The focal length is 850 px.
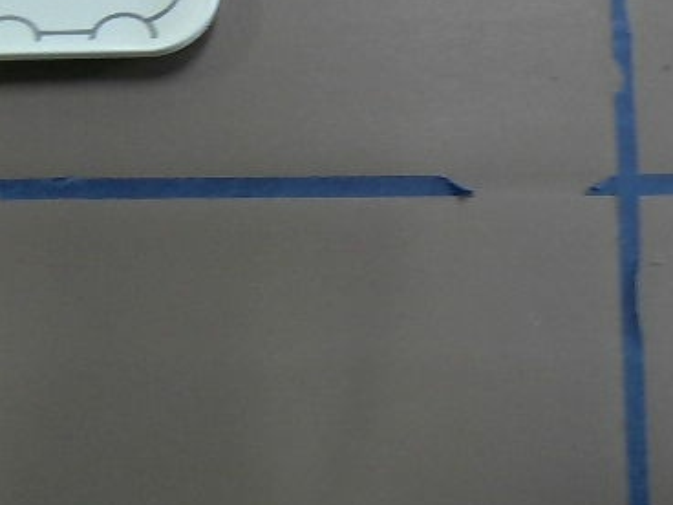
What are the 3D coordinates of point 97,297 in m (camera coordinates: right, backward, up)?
(-0.110, -0.393, -0.021)

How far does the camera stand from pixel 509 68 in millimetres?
405

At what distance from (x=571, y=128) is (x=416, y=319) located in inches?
4.64

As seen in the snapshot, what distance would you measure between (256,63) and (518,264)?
0.157 m

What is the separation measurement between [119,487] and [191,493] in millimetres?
32

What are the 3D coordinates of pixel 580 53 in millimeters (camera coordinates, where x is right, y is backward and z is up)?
(118, -406, 96)

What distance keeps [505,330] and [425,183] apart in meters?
0.078

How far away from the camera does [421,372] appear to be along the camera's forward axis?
1.264 ft

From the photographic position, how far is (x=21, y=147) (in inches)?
15.89

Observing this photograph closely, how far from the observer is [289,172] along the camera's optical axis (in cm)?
40.0

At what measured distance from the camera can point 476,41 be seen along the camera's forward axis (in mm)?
407

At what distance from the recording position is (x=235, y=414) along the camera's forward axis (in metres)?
0.384

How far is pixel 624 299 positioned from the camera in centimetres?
38.9

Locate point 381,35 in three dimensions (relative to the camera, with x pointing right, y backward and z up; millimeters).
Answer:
(22, -409, 104)

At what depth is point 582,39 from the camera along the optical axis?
407mm

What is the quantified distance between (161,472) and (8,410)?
0.075 meters

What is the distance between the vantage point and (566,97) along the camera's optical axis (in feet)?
1.321

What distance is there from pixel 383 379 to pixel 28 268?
171mm
